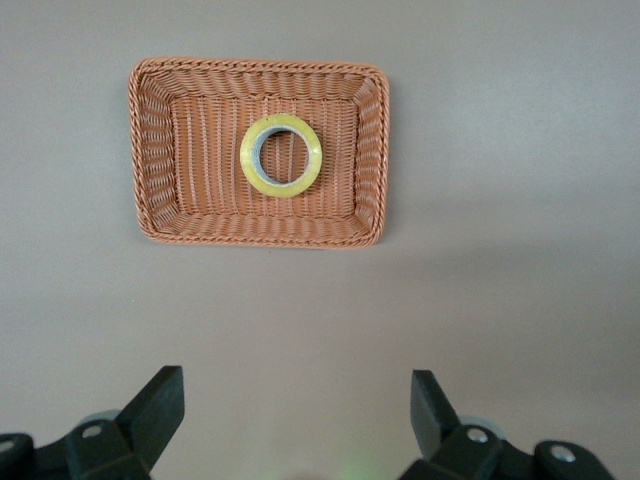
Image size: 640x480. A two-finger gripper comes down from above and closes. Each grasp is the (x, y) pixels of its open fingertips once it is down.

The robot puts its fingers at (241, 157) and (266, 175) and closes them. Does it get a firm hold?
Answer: No

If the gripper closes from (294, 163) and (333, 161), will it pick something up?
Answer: Yes

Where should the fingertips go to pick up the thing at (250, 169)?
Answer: [[266, 200], [277, 172]]

